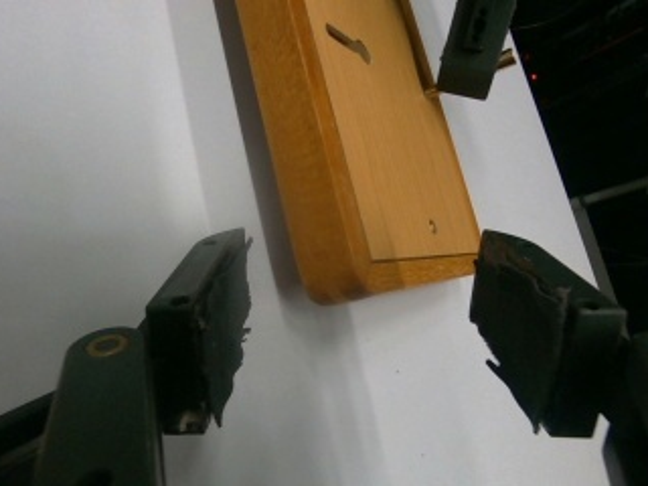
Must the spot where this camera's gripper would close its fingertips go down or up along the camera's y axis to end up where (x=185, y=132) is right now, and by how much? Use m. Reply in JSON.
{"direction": "up", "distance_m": 0.039}

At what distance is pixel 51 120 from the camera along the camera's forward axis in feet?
0.338

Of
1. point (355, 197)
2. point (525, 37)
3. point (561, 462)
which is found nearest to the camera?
point (355, 197)

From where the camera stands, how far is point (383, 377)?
0.164 metres

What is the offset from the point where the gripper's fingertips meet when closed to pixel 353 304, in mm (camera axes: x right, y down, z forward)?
(4, 16, 51)

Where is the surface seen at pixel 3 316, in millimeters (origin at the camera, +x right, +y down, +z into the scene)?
(-64, 15, 86)

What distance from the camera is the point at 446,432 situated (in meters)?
0.183

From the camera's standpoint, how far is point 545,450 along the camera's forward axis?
0.246 metres

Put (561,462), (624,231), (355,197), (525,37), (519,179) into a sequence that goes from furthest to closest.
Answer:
(624,231) → (525,37) → (519,179) → (561,462) → (355,197)

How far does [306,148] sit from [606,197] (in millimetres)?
1782

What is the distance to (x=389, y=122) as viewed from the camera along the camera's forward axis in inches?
6.68

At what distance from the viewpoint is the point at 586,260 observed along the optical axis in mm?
433

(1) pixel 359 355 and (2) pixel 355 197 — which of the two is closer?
(2) pixel 355 197

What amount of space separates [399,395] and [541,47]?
2312 mm

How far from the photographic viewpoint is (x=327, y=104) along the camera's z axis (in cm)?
12.2

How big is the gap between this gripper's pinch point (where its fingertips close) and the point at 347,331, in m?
0.051

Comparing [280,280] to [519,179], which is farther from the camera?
[519,179]

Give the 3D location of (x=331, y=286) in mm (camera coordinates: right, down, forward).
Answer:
(2, 12, 119)

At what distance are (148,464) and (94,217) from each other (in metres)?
0.077

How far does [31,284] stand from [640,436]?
11.1 centimetres

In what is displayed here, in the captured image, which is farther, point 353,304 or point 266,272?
point 353,304

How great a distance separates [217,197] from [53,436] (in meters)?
0.093

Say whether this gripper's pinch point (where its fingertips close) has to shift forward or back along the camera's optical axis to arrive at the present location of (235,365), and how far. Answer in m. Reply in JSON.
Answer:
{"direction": "back", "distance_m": 0.027}

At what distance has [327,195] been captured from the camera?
0.118 meters

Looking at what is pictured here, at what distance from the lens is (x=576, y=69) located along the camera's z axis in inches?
76.95

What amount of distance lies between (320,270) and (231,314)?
0.138 feet

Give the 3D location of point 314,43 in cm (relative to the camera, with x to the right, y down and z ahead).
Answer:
(-0.3, -5.7, 12.5)
